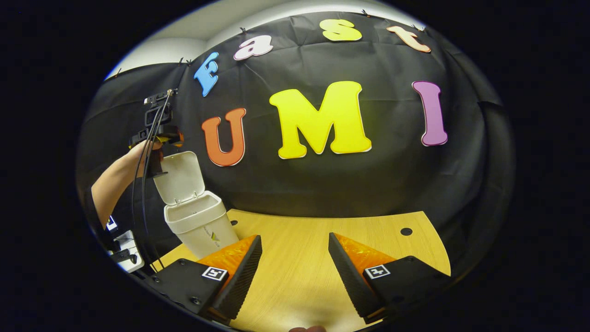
> Find the distance between the spot at (392, 81) and the camera. Answer in a sentence.
It's about 0.367 m away.
> Is the spot at (240, 161) nearer to the camera than the wooden desktop at (304, 258), or the other way round? Answer in a sentence.
The wooden desktop at (304, 258) is the nearer one.
> Let me know the depth of the spot at (189, 115). Tell me briefly.
About 0.693 m from the camera.
> Depth to the spot at (189, 136), please. Tell me briefly.
Depth: 0.733 m.
> Is the spot at (251, 92) less than 1 m away from where the picture was taken?
Yep.
> So is the spot at (262, 88) further from the camera than 0.9 m, would you say?
Nope.
> Kindly provide the distance between the spot at (240, 161) and the wooden desktop at (304, 258). Answer in a sentence.
They're about 0.547 m apart.
> What depth would a depth sensor at the camera report for the spot at (298, 139)? Tell me briefly.
Estimated at 0.552 m.
